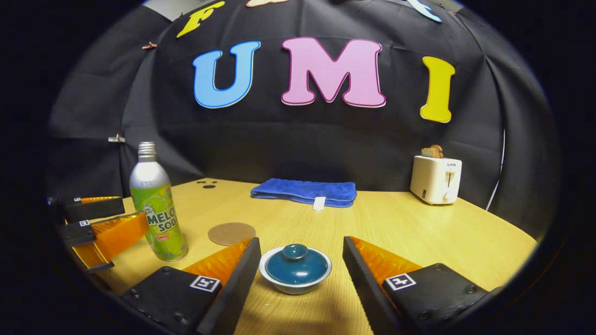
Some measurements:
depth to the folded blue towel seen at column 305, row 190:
0.638 m
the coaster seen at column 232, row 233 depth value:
0.316 m
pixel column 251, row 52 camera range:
0.591 m
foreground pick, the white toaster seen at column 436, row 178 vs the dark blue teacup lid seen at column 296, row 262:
the dark blue teacup lid
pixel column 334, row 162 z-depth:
0.690 m
